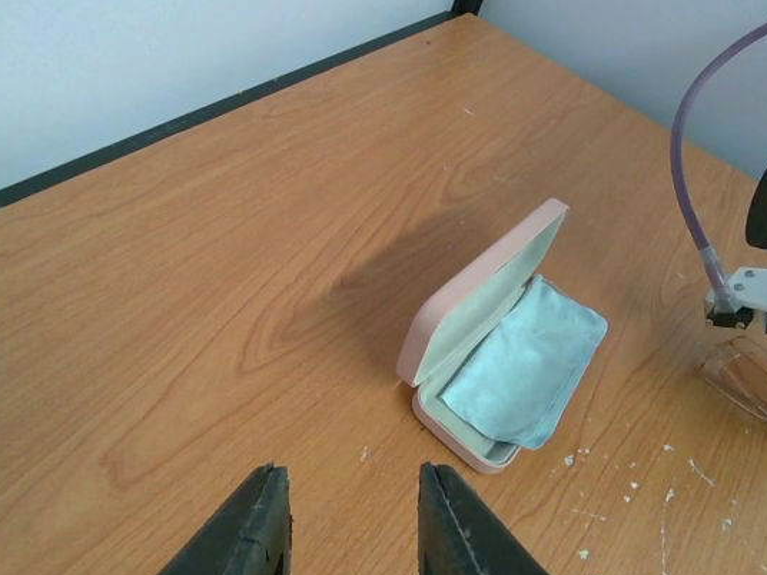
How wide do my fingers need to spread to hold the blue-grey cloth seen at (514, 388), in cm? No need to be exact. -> It's about 7 cm across.
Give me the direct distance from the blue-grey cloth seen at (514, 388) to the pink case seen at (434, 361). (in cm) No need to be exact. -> About 7 cm.
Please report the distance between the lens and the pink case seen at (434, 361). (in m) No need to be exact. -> Approximately 0.33 m.
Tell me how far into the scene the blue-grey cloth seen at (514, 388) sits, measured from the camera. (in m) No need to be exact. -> Roughly 0.37 m.
